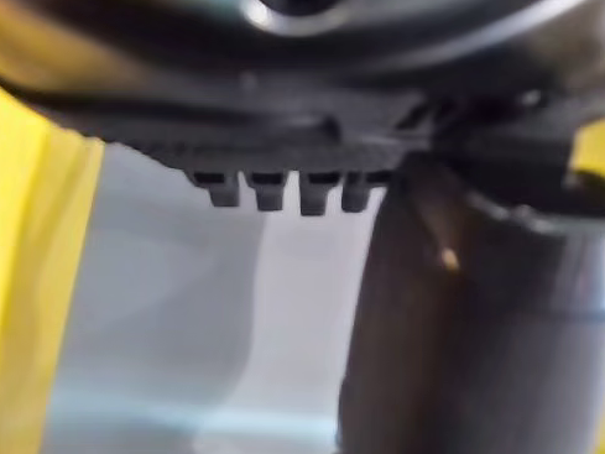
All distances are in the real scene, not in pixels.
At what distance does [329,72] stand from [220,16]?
15 millimetres

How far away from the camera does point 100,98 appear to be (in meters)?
0.054

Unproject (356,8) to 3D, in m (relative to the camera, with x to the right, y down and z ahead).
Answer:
(0.007, -0.026, 0.046)

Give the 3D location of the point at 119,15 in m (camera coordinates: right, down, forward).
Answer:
(-0.022, -0.025, 0.045)

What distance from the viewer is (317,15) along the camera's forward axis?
4.7 cm

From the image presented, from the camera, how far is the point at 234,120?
0.184 feet

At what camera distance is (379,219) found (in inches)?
2.54

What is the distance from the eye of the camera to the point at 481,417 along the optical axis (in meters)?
0.051

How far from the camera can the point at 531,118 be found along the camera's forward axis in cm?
5.2

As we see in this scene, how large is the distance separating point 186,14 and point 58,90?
0.023 m

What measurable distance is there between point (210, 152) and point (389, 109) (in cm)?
3.1

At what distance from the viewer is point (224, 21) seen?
47mm

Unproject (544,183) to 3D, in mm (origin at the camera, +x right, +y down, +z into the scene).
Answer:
(32, -6, 50)

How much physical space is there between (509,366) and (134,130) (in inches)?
2.55

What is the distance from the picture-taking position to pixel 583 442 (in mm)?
50

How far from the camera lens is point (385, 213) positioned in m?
0.063

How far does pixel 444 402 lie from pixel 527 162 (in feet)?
0.119
